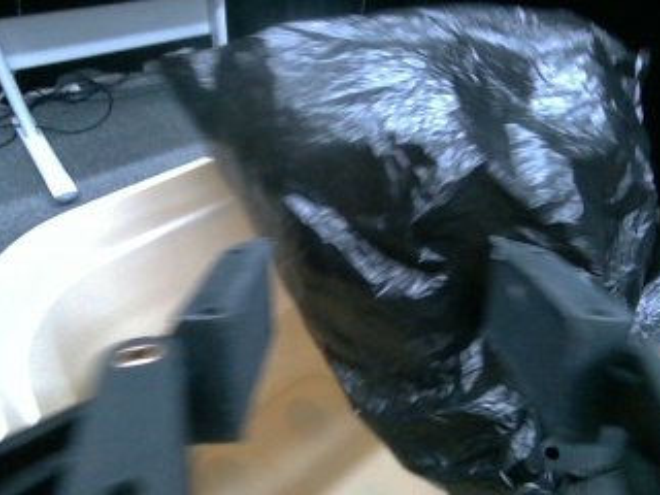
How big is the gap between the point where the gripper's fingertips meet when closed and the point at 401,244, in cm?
1.2

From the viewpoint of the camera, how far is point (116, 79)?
1.861 meters

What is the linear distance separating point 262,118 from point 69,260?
76 millimetres

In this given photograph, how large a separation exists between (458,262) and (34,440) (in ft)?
0.304

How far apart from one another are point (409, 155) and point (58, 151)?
1.745 m

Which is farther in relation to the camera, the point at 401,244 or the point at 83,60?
the point at 83,60

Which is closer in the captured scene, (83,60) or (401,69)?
(401,69)

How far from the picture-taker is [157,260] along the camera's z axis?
16.4 centimetres

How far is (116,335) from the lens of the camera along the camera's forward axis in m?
0.159

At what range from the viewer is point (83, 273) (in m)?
0.147

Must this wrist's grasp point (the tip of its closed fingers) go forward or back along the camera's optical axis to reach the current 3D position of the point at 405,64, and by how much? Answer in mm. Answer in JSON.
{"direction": "forward", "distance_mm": 22}

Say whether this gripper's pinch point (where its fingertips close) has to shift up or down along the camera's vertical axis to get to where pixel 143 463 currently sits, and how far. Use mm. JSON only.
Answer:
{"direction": "down", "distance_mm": 16}

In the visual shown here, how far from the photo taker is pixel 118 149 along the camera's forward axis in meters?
1.585

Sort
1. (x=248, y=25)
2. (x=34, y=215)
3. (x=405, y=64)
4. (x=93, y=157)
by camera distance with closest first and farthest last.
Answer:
(x=405, y=64) < (x=34, y=215) < (x=93, y=157) < (x=248, y=25)

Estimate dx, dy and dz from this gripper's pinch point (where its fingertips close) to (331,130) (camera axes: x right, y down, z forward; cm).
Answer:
(-1.1, -3.8, 0.4)

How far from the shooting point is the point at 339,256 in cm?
11.9

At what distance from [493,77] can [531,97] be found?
0.043ft

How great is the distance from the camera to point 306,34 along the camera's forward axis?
0.142m

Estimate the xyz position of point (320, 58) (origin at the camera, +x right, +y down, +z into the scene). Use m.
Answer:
(-0.003, -0.057, 0.134)

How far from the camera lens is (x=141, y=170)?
1527 millimetres

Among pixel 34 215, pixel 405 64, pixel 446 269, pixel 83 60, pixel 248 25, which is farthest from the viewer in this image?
pixel 248 25

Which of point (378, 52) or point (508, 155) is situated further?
point (378, 52)

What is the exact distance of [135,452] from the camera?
5.1cm

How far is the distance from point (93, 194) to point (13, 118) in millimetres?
504

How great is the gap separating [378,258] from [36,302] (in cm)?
10.3

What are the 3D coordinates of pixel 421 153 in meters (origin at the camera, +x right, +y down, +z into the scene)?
(0.023, -0.024, 0.114)

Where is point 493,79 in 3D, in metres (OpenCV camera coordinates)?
(0.051, -0.053, 0.139)
